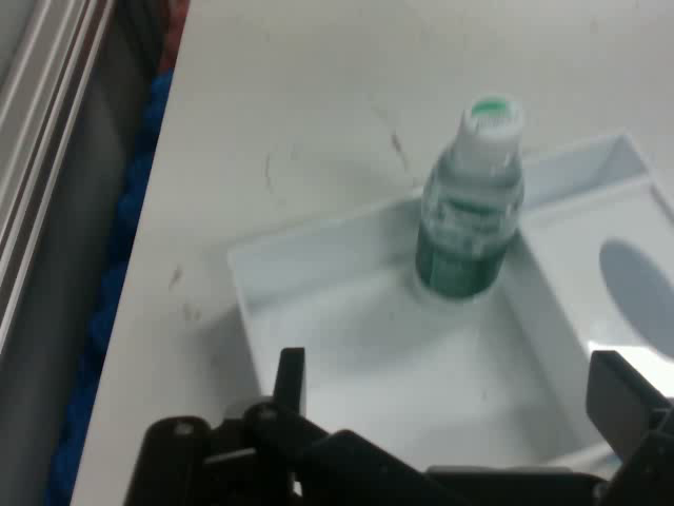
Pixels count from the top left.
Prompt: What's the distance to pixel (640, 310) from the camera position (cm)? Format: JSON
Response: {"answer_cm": 41}

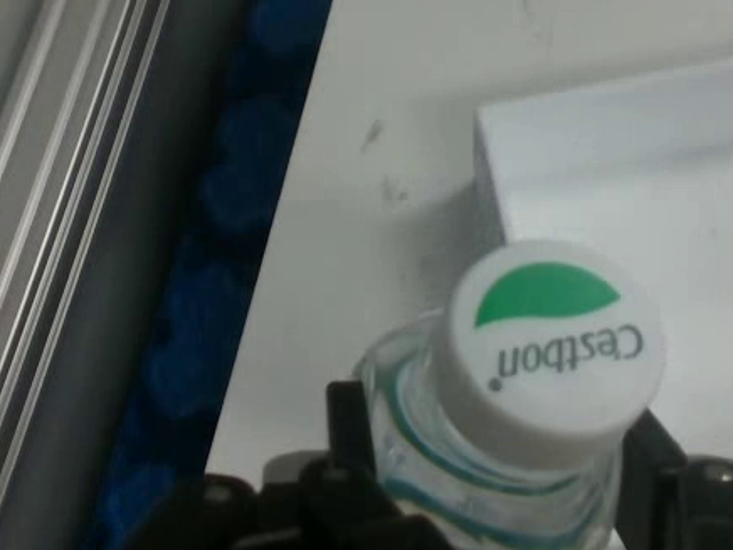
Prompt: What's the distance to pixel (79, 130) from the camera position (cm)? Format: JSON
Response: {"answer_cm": 56}

